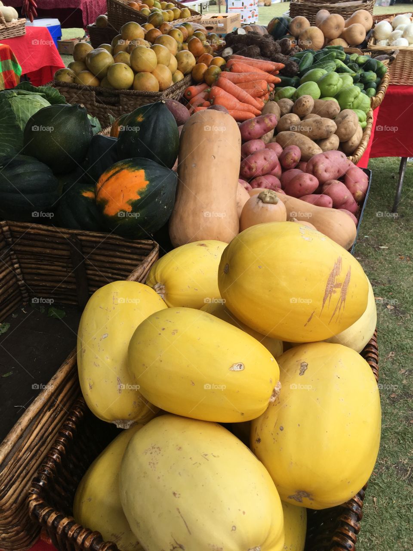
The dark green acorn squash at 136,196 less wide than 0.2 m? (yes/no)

Yes

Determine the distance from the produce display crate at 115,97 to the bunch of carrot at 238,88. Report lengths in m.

0.37

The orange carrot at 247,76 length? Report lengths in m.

0.18

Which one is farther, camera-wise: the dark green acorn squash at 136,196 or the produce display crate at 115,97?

produce display crate

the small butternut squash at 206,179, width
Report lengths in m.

0.12

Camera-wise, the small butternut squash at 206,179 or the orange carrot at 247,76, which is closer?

small butternut squash

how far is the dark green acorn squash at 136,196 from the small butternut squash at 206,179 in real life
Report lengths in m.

0.18

